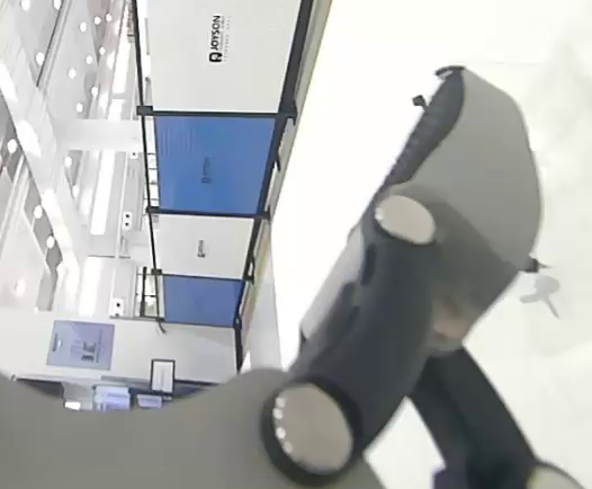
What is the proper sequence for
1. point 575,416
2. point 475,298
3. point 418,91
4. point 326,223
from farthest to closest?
point 326,223
point 418,91
point 575,416
point 475,298

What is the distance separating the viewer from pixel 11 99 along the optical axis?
466.0 cm

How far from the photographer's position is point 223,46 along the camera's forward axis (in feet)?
9.81

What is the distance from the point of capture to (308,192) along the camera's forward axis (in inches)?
27.20

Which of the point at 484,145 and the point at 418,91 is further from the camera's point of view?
the point at 418,91

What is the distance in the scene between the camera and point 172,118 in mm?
3612

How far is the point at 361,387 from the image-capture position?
0.255 feet

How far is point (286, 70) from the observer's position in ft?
10.65

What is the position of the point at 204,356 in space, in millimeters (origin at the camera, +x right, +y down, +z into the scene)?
(-903, 1018, 5504)

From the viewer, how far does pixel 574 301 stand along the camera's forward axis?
0.836 ft

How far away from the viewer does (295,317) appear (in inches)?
31.58

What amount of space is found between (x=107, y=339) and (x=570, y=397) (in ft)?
18.27

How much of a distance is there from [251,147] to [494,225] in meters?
3.94

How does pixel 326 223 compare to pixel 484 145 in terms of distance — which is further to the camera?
pixel 326 223

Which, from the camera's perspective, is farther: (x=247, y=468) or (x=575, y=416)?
(x=575, y=416)

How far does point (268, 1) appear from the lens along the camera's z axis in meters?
2.71

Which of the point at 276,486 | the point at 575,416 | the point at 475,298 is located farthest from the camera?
the point at 575,416

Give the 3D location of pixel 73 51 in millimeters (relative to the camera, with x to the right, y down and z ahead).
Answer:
(-2453, -2180, 5256)

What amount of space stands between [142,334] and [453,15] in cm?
553.2

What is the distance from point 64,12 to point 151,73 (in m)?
2.74

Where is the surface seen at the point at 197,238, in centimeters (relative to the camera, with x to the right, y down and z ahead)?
(-88.8, -8.3, 500.1)

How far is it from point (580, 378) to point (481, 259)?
0.18m

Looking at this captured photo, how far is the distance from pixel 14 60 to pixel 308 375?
5.48 m
